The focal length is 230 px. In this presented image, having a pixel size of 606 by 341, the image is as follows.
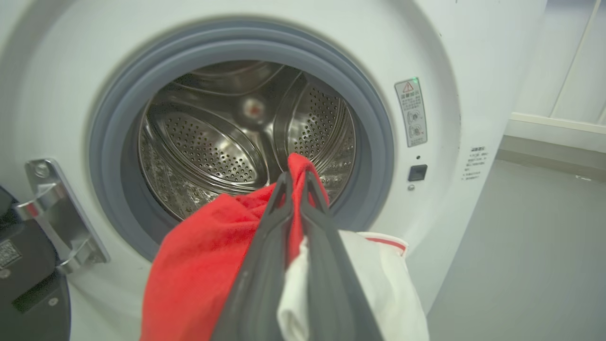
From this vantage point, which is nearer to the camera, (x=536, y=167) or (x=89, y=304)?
(x=89, y=304)

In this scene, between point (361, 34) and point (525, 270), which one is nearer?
point (361, 34)

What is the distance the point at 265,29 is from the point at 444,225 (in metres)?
0.342

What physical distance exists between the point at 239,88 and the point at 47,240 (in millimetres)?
452

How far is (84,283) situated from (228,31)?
0.349m

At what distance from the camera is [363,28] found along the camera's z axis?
212mm

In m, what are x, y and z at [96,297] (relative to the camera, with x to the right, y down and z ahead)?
(-0.265, 0.173, 0.291)

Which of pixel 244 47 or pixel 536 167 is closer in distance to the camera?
pixel 244 47

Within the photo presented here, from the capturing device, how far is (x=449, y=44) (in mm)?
214

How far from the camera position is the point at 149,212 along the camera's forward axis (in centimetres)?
31.0

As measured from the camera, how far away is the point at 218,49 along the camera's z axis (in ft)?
0.657

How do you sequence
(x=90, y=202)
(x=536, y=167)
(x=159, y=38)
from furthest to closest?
(x=536, y=167), (x=90, y=202), (x=159, y=38)

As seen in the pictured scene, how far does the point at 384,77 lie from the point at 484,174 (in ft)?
0.648

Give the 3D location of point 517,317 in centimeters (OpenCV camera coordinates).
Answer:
(55.6, 39.5, 56.7)

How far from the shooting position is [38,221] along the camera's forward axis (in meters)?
0.223

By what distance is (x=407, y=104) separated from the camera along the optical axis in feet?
0.842

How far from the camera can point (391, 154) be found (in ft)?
0.924

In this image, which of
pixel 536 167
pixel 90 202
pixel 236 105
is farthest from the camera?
pixel 536 167

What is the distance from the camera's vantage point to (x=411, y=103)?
25.7cm

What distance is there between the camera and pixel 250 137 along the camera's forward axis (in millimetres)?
643

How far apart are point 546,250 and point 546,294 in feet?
0.632

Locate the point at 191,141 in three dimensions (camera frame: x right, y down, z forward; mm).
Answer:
(-304, -62, 645)

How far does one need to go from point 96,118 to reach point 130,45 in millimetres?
77
